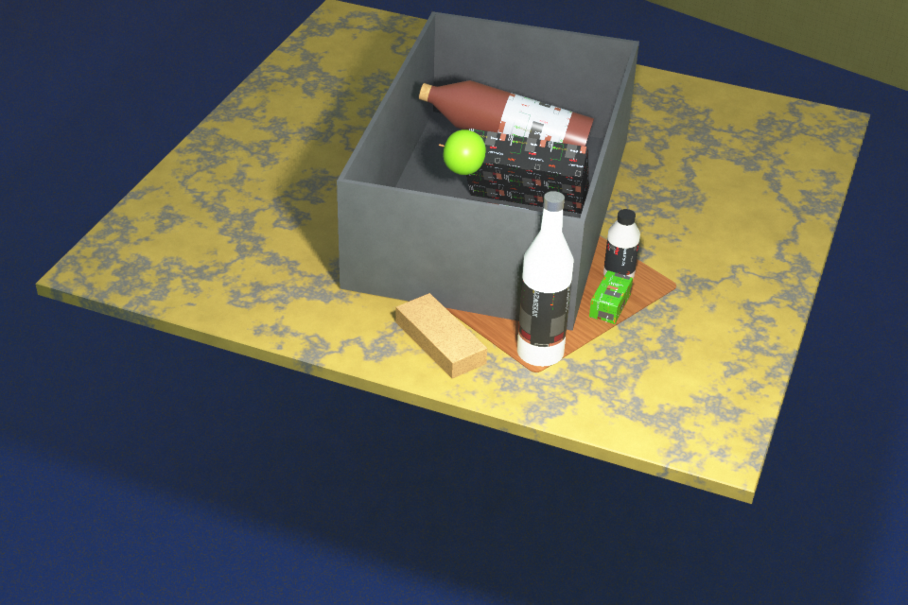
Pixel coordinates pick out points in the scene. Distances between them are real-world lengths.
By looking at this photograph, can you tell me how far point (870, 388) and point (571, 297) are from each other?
1.486 metres

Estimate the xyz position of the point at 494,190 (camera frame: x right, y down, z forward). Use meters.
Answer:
(0.073, -0.204, 2.538)

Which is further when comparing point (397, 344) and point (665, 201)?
point (665, 201)

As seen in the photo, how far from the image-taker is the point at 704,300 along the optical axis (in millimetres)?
2372

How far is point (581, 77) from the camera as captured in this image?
267.9 cm

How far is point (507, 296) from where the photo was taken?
228.5cm

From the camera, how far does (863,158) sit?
4270mm

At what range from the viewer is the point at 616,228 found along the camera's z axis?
7.702ft

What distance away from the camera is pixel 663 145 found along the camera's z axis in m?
2.747

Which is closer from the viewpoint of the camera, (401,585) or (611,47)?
(611,47)

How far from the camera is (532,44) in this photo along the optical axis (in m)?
2.661

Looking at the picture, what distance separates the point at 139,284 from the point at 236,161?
1.309 ft

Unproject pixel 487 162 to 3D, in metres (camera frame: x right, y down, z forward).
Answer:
(0.058, -0.244, 2.428)

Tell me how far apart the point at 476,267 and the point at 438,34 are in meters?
0.636

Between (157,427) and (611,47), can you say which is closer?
(611,47)

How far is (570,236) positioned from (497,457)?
1.155m

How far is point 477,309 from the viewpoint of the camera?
2318mm
